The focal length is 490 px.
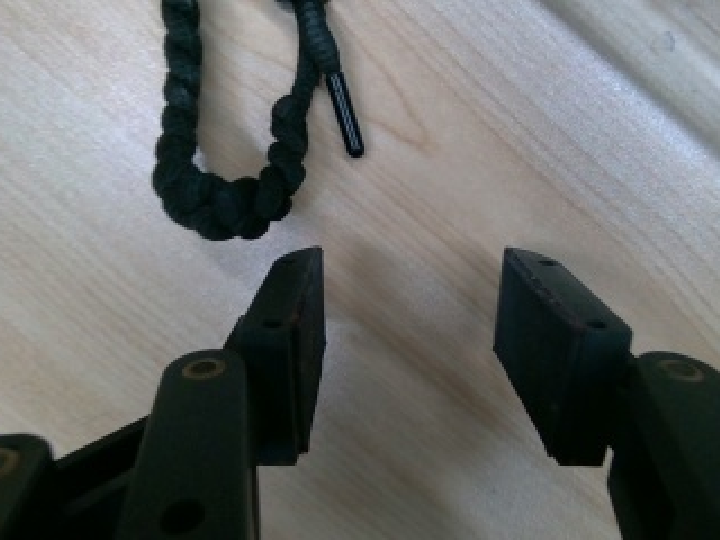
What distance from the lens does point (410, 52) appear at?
10.5cm

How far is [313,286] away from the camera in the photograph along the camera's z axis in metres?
0.087

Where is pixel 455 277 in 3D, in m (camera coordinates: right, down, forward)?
(0.022, 0.002, 0.114)

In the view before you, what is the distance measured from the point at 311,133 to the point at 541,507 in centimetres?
10.9

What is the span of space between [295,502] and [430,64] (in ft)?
0.376

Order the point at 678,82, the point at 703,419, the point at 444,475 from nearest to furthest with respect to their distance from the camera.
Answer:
the point at 703,419, the point at 678,82, the point at 444,475

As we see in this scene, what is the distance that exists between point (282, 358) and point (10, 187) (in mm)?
97

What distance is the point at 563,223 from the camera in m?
0.109

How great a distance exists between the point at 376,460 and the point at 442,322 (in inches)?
1.59

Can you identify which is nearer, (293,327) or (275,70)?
(293,327)

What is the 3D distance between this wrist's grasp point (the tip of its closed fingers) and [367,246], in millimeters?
16

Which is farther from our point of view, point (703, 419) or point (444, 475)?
point (444, 475)

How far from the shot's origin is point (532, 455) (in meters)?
0.121

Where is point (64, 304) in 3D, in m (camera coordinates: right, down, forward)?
(-0.075, 0.009, 0.126)

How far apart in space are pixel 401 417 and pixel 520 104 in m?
0.079

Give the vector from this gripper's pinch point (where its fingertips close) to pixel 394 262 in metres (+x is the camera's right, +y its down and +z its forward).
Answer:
(-0.004, -0.008, 0.003)

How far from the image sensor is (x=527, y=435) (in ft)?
0.395

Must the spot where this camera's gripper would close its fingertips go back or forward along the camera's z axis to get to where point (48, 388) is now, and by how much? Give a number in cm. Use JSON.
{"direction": "forward", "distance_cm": 1.9}

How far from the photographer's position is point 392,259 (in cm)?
11.5

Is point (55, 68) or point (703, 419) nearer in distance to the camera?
point (703, 419)

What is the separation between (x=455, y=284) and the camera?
0.114 m

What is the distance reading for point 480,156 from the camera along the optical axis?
4.25 inches

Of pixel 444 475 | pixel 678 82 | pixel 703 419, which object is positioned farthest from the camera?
pixel 444 475

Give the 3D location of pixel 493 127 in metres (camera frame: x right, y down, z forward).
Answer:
(0.029, -0.031, 0.106)

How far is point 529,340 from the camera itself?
82 millimetres

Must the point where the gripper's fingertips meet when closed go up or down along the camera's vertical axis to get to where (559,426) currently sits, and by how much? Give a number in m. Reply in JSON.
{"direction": "down", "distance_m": 0.017}

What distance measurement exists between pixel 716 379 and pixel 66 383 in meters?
0.143
